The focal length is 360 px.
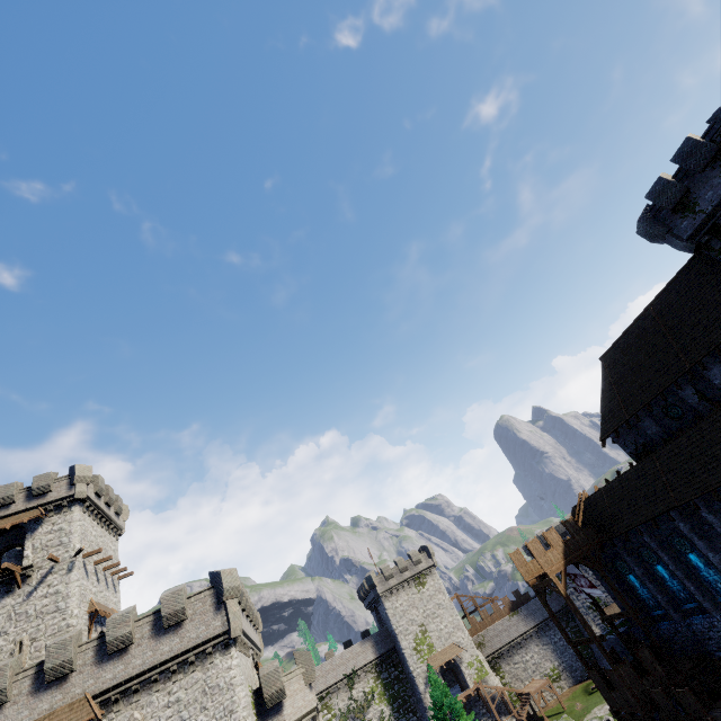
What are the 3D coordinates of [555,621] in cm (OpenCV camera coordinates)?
(1449, 1933, 2672)

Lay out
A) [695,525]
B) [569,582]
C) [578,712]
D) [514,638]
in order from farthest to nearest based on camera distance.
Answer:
[514,638]
[578,712]
[569,582]
[695,525]

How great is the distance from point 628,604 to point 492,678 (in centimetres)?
3460

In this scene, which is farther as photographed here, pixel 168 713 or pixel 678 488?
pixel 678 488

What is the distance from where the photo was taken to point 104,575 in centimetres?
3334

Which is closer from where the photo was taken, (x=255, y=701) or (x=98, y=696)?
(x=98, y=696)

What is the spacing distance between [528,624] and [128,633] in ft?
179

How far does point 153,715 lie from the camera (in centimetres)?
2023

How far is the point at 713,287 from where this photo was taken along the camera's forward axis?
75.0 ft

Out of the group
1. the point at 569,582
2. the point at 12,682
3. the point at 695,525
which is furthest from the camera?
the point at 569,582

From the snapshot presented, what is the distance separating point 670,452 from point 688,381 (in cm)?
495

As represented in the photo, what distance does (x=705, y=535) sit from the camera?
22734 mm

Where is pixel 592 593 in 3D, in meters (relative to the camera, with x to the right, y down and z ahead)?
(16.68, 16.76, 25.97)

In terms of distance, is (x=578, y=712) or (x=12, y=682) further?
(x=578, y=712)

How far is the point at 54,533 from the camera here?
1190 inches

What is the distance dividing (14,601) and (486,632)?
56.1m

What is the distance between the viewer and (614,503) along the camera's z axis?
28609 mm

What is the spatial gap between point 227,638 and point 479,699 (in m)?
43.1

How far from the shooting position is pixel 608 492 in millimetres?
29406

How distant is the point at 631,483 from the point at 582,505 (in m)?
5.57

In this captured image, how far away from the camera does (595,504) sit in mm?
30703

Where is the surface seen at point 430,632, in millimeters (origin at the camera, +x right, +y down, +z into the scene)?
(9961, 38489, 51000)

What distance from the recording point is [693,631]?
24297 millimetres
